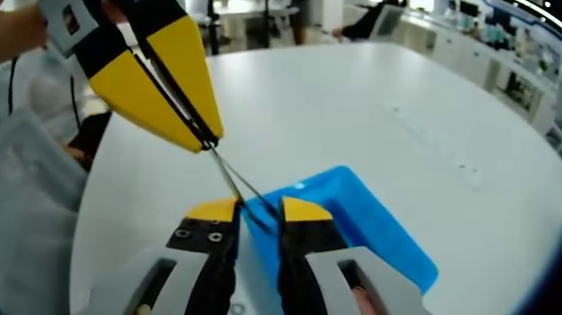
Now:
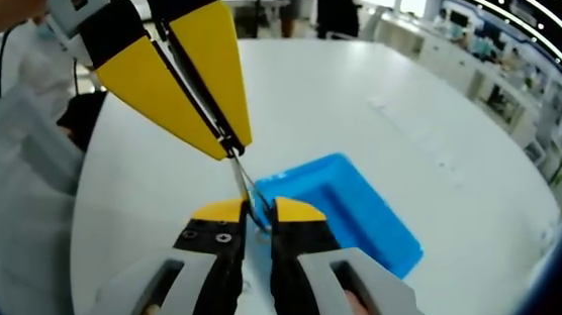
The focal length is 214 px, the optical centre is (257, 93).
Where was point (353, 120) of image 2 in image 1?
[363, 127]
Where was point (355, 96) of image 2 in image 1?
[365, 100]
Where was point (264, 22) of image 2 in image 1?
[275, 32]
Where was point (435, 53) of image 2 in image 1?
[448, 46]
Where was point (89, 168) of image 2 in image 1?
[93, 186]
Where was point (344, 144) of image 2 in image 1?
[353, 154]
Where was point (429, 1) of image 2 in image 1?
out of view
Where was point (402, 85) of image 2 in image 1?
[416, 84]
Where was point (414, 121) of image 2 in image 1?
[430, 122]
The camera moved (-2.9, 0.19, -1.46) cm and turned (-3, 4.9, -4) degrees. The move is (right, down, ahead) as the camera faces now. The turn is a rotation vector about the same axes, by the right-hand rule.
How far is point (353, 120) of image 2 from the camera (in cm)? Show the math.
Match in image 1: (363, 127)
Lens distortion: too large to triangulate
Depth ≈ 39.5 cm
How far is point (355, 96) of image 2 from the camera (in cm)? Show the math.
Match in image 1: (365, 100)
Lens distortion: too large to triangulate
Depth ≈ 47.9 cm
